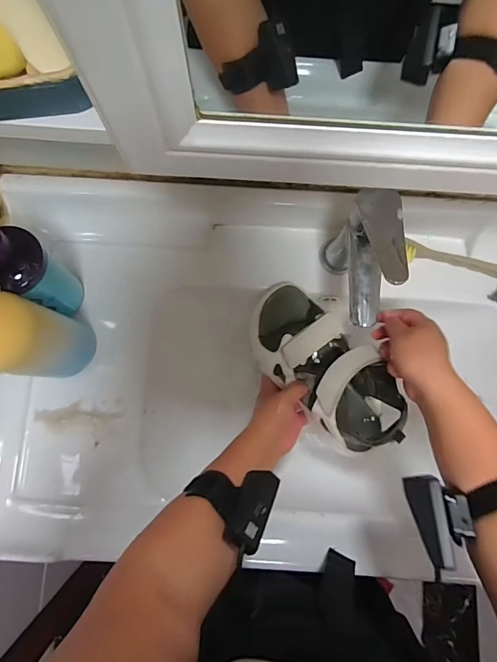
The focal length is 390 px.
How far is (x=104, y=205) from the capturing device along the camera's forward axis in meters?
0.504

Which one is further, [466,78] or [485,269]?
[485,269]

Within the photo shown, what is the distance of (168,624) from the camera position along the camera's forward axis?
287 millimetres

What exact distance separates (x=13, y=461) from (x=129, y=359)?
0.178 m

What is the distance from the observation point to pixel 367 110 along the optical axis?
22.60 inches

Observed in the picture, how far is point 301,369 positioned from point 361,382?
0.088 meters

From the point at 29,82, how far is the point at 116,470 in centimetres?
42.1

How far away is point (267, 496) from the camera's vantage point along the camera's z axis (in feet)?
1.243

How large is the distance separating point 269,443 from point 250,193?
322 mm

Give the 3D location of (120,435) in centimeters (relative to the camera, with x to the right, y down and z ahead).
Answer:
(-16.3, 13.0, 49.3)

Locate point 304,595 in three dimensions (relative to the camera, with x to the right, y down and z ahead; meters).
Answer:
(0.055, 0.264, 0.400)

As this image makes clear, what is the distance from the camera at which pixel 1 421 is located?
0.465 metres

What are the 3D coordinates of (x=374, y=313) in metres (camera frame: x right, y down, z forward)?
(0.131, -0.020, 0.409)

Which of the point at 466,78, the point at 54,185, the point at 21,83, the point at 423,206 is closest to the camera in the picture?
the point at 21,83

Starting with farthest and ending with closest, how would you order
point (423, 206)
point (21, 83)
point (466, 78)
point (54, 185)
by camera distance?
point (423, 206) > point (54, 185) > point (466, 78) > point (21, 83)

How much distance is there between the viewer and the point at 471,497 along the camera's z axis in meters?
0.333

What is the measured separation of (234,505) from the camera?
1.245 feet

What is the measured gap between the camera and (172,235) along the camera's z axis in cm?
52.6

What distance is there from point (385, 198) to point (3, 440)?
50.4 centimetres

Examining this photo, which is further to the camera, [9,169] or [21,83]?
[9,169]

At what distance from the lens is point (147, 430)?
50.2 centimetres

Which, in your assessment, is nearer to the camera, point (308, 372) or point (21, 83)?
point (21, 83)

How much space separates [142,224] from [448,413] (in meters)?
0.427
